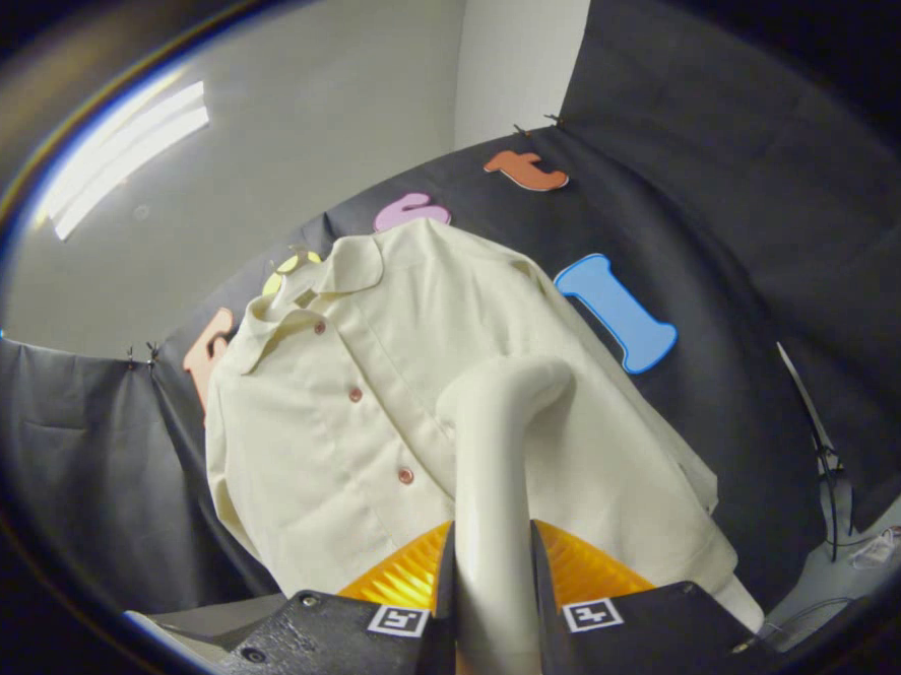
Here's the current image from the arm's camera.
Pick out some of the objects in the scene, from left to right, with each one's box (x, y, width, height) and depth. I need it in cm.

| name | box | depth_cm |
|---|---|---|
| cream button-up shirt | [206, 219, 553, 411] | 27.2 |
| pink letter cutout | [374, 193, 77, 38] | 81.7 |
| orange letter cutout | [484, 150, 85, 42] | 83.3 |
| blue letter cutout | [555, 254, 123, 120] | 64.4 |

